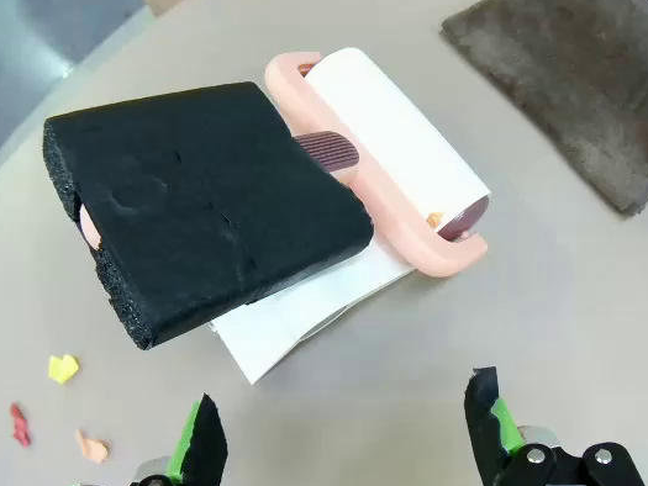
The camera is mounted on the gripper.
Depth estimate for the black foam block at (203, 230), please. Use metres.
0.125 m.
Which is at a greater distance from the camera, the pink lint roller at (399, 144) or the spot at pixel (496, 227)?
The spot at pixel (496, 227).
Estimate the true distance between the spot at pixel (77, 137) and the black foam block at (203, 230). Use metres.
0.051 m.
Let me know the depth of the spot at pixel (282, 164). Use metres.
0.154 m.
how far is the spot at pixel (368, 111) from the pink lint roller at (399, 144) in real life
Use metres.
0.022 m.
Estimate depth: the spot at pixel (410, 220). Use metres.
0.185 m.
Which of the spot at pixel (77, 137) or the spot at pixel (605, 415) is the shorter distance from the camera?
The spot at pixel (77, 137).
